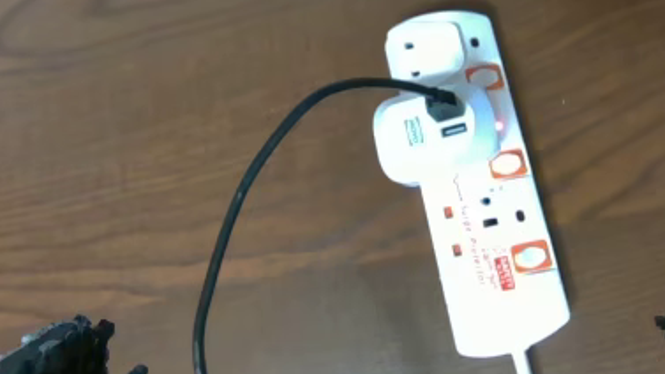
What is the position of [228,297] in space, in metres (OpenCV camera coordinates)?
(-0.070, 0.075, 0.404)

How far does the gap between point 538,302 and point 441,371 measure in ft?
0.249

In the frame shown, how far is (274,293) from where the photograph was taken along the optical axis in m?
0.393

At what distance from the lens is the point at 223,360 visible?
1.311 feet

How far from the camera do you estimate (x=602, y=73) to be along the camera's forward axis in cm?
34.3

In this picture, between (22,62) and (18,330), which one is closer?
(18,330)

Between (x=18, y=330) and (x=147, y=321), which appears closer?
(x=147, y=321)

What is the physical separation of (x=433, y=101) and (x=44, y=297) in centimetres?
33.6

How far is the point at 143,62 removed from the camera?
45.4cm

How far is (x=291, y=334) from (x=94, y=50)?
0.281 metres

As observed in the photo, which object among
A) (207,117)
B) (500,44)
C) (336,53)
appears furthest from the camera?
(207,117)

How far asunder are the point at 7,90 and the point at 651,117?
1.633ft

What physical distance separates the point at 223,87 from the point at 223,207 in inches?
3.52

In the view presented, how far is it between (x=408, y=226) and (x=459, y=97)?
0.098 meters

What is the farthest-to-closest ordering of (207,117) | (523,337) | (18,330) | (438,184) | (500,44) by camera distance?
(18,330) → (207,117) → (500,44) → (438,184) → (523,337)

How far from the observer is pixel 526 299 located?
317mm

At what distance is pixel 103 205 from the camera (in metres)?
0.448

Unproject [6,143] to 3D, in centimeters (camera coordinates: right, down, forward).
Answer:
(-27.0, -3.7, 48.9)

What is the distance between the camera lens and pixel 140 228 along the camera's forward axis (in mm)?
434

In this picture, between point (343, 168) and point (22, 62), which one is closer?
point (343, 168)

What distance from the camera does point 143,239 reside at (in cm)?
43.3

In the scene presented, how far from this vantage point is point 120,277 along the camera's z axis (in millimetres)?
435

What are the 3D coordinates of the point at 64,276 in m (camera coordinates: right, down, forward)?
(-0.202, 0.066, 0.451)
